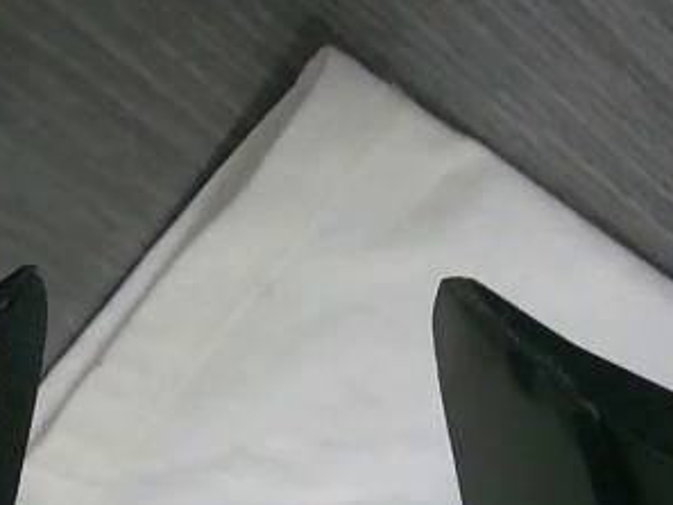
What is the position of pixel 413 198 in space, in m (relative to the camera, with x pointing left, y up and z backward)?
(-0.016, 0.012, -0.190)

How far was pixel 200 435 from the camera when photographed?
8.50 inches

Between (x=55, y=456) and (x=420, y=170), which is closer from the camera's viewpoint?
(x=420, y=170)

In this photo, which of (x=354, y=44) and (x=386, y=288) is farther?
(x=386, y=288)

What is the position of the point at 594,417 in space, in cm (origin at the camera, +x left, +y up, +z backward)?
(-2.5, -1.6, -8.9)

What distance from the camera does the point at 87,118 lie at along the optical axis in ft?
0.56

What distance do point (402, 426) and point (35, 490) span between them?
0.299 feet

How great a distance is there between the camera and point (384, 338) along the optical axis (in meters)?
0.21

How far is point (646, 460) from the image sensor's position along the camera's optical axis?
7.6 centimetres

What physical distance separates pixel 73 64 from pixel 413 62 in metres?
0.07

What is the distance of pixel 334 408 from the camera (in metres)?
0.22

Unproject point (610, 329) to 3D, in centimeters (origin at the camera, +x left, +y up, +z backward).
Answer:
(-6.4, -1.8, -21.7)

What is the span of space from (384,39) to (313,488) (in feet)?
0.39

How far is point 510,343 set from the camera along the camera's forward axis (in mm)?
112

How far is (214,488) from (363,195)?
88mm

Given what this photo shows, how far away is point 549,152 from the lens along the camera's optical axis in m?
0.19

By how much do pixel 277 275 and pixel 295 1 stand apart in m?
0.06

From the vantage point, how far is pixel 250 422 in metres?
0.22

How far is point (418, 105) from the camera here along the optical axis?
7.05 inches

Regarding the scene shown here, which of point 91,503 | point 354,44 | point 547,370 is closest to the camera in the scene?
point 547,370

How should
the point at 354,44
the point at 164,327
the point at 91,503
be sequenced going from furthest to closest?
the point at 91,503
the point at 164,327
the point at 354,44

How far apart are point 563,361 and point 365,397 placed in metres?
0.12
